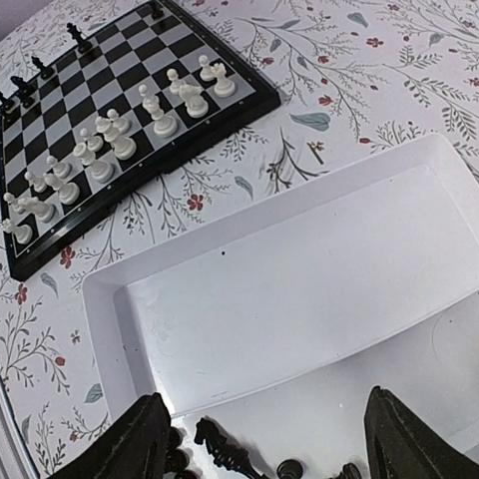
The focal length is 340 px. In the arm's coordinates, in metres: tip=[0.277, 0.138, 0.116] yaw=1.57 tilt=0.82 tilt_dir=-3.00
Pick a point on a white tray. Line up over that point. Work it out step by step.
White tray: pixel (265, 318)
Spot straight below the gripper: (291, 386)
Offset right in the picture ~ -0.014 m
Offset up in the picture ~ 0.044 m
Picture right, in the arm's axes = (cos(yaw), sin(yaw)) = (cos(1.57), sin(1.57)) = (0.001, 1.000)
Picture up, in the arm's axes = (-sin(yaw), cos(yaw)) = (-1.000, 0.001)
Move = offset right * picture right + offset up * picture up = -0.014 * (0.001, 1.000) + 0.044 * (-1.000, 0.001) = (-0.044, -0.014) m
Goal = tip + move = (0.277, 0.138) + (-0.044, -0.014) = (0.233, 0.124) m
Distance to move = sqrt((-0.044)**2 + (-0.014)**2) = 0.046 m
Lined up already (within 0.02 m)? 0.046 >= 0.02, so no
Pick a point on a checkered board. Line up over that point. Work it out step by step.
Checkered board: pixel (135, 49)
Spot straight below the gripper: (291, 386)
Offset right in the picture ~ -0.151 m
Offset up in the picture ~ 0.329 m
Picture right, in the arm's axes = (cos(yaw), sin(yaw)) = (cos(1.57), sin(1.57)) = (0.001, 1.000)
Picture up, in the arm's axes = (-sin(yaw), cos(yaw)) = (-1.000, 0.001)
Move = offset right * picture right + offset up * picture up = -0.151 * (0.001, 1.000) + 0.329 * (-1.000, 0.001) = (-0.329, -0.151) m
Goal = tip + move = (0.277, 0.138) + (-0.329, -0.151) = (-0.052, -0.013) m
Distance to move = sqrt((-0.329)**2 + (-0.151)**2) = 0.362 m
Lined up already (within 0.02 m)? 0.362 >= 0.02, so no
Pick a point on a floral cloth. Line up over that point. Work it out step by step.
Floral cloth: pixel (372, 74)
Spot straight below the gripper: (291, 386)
Offset right in the picture ~ 0.089 m
Offset up in the picture ~ 0.249 m
Picture right, in the arm's axes = (cos(yaw), sin(yaw)) = (cos(1.57), sin(1.57)) = (0.001, 1.000)
Picture up, in the arm's axes = (-sin(yaw), cos(yaw)) = (-1.000, 0.001)
Move = offset right * picture right + offset up * picture up = 0.089 * (0.001, 1.000) + 0.249 * (-1.000, 0.001) = (-0.249, 0.089) m
Goal = tip + move = (0.277, 0.138) + (-0.249, 0.089) = (0.028, 0.227) m
Distance to move = sqrt((-0.249)**2 + 0.089**2) = 0.264 m
Lined up already (within 0.02 m)? 0.264 >= 0.02, so no
